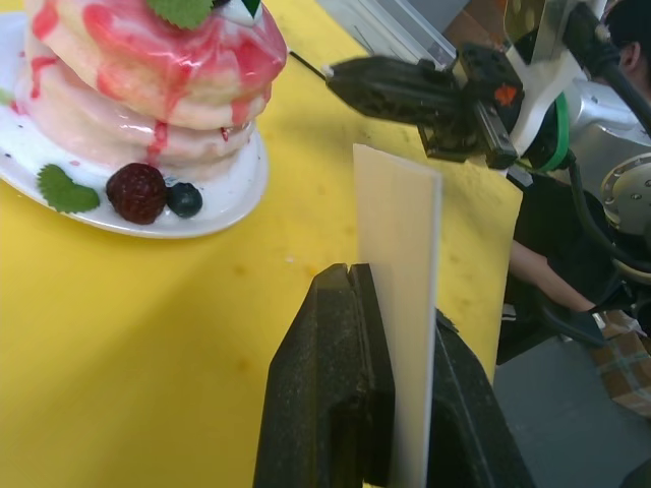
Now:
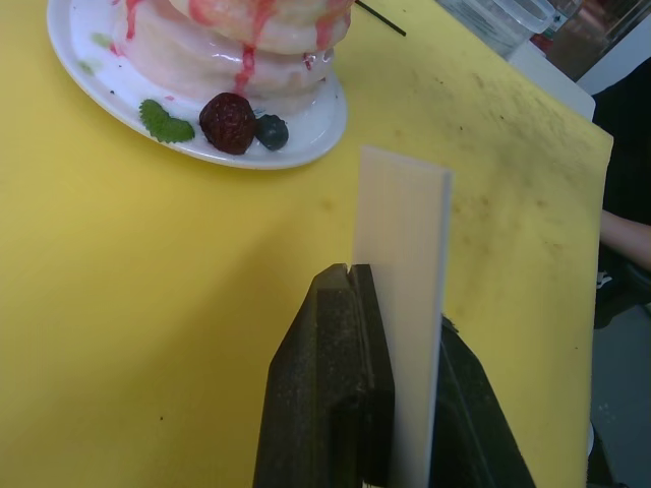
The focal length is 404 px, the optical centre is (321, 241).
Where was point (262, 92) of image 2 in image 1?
[176, 161]
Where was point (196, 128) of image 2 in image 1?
[102, 196]
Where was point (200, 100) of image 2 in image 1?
[109, 166]
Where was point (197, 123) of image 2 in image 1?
[104, 191]
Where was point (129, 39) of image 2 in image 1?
[34, 98]
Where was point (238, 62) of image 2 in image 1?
[150, 134]
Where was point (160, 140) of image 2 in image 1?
[58, 210]
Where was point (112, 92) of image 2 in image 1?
[7, 155]
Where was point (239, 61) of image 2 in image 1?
[151, 132]
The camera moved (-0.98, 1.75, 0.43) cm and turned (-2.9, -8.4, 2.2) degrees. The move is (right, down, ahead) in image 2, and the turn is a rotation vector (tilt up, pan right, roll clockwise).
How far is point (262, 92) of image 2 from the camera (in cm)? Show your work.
Same point in image 1: (176, 161)
Lens distortion: small
Without the rotation = (176, 161) rotated by (2.9, 8.4, -2.2) degrees = (236, 148)
Shift in y = 148 - 92 = 56 px
Pixels from centre = 148 - 241 = -93 px
Depth = (focal length * move down - pixels from centre * move ahead) / shift = (404 * 1.75 - (-93) * 0.43) / 56 = (707 - (-39.99)) / 56 = 746.99 / 56 = 13.3 cm
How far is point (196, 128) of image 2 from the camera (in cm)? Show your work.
Same point in image 1: (102, 196)
Lens distortion: small
Without the rotation = (102, 196) rotated by (2.9, 8.4, -2.2) degrees = (171, 186)
Shift in y = 186 - 128 = 58 px
Pixels from centre = 186 - 241 = -55 px
Depth = (focal length * move down - pixels from centre * move ahead) / shift = (404 * 1.75 - (-55) * 0.43) / 58 = (707 - (-23.65)) / 58 = 730.65 / 58 = 12.6 cm
